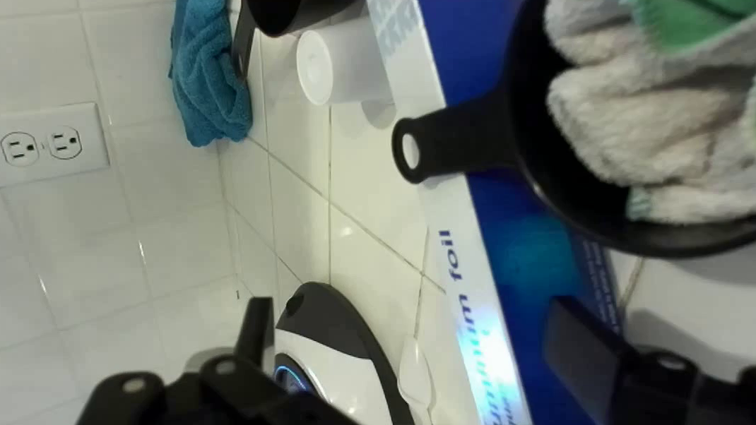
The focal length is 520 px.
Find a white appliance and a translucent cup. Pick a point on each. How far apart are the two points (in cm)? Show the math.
White appliance: at (340, 365), depth ≈ 40.2 cm
Translucent cup: at (350, 61), depth ≈ 26.2 cm
Gap in the image plane ≈ 18.6 cm
Depth gap = 40.2 - 26.2 = 14.0 cm
Total distance = √(gap in the image plane² + depth gap²) = √(18.6² + 14.0²) = 23.3 cm
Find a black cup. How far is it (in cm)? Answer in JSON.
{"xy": [530, 124], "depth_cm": 14.5}
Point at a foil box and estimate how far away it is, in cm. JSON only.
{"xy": [498, 237], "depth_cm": 18.1}
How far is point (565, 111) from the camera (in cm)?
13.4
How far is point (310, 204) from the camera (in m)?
0.433
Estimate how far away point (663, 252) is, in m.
0.126
